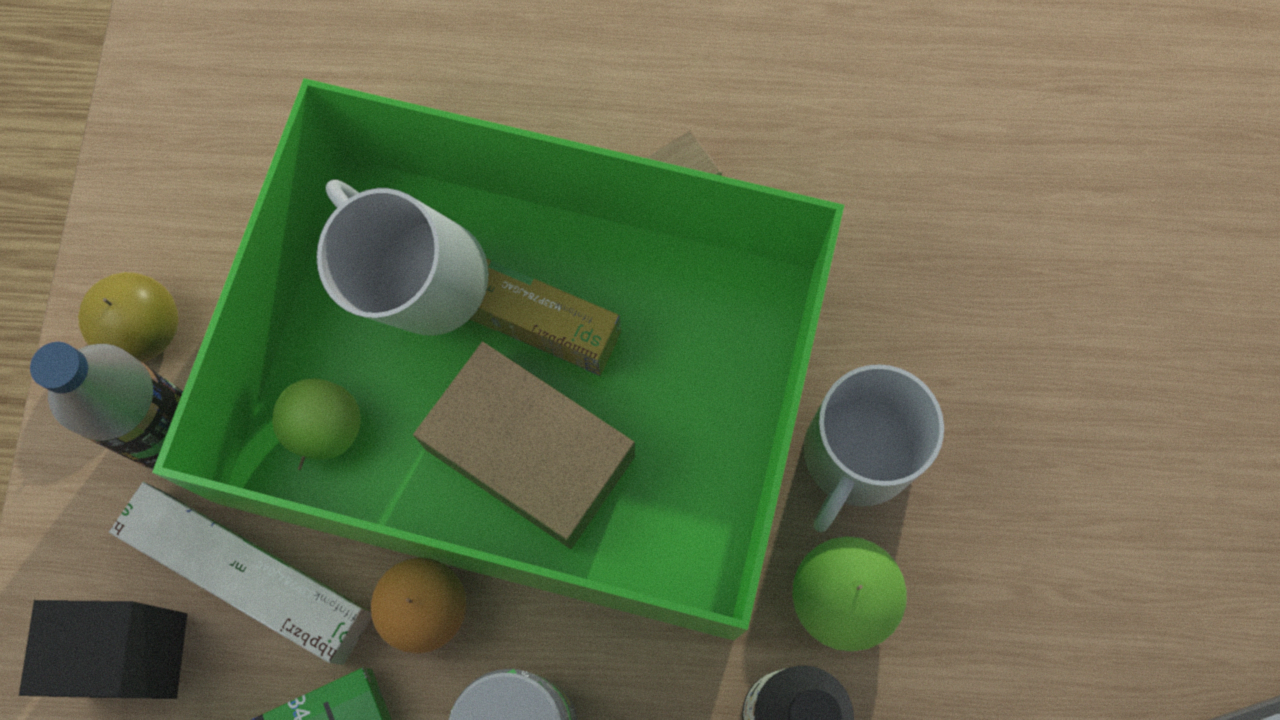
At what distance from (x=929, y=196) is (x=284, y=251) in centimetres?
51.0

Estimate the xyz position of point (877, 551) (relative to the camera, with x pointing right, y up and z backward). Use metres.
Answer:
(0.164, -0.132, -0.814)

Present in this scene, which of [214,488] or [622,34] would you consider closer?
[214,488]

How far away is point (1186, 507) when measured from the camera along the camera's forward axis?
0.88 metres

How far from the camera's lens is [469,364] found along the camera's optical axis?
859mm

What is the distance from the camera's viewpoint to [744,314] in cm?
92.4

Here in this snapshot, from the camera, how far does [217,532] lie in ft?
2.75

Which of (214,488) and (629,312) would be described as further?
(629,312)

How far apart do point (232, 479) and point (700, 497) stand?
1.158ft

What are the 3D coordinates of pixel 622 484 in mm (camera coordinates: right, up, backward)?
(-13, -94, -886)

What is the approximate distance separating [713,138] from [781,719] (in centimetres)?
47.8

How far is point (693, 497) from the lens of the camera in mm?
883

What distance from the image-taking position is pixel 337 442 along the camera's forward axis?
0.85 metres

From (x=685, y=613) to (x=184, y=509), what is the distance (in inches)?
14.64

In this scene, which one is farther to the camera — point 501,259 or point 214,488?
point 501,259

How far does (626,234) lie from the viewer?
3.097 feet

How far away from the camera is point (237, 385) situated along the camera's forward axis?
859 millimetres
